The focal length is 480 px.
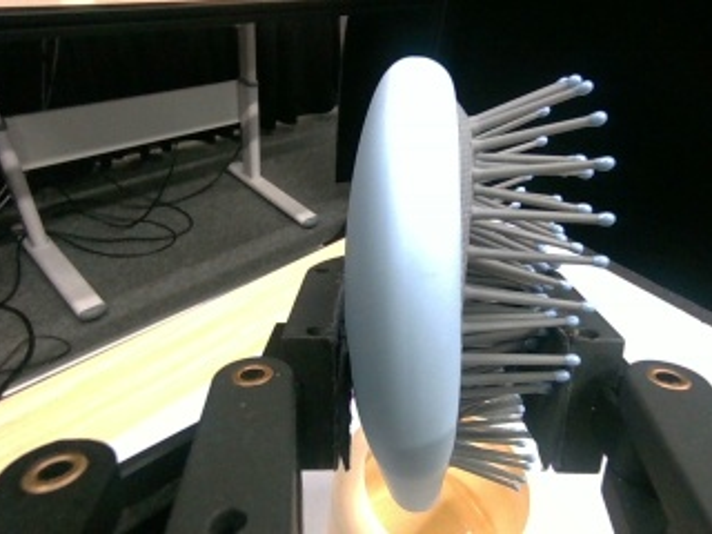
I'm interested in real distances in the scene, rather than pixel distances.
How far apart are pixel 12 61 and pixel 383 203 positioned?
1.703 meters

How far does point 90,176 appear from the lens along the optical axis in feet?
5.987

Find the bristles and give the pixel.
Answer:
[539,223]

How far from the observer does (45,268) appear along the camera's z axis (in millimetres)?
1393

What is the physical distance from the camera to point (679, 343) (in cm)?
44.3

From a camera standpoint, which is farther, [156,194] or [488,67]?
[156,194]

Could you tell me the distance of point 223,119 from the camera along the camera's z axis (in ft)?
5.597

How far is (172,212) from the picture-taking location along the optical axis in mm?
1705

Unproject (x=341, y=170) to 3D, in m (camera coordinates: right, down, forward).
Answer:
(-0.048, -0.338, 1.697)

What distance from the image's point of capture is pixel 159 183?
1.836m

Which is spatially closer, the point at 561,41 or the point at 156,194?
the point at 561,41

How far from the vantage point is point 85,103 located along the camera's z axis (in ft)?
5.031

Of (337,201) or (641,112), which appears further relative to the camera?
(337,201)

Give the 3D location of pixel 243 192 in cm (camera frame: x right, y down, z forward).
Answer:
(-42.0, -28.1, 185.0)

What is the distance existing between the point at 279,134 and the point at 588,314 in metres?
2.300

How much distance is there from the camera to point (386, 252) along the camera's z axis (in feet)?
0.209

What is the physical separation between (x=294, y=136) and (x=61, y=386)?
2.010 m

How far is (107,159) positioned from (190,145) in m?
0.340
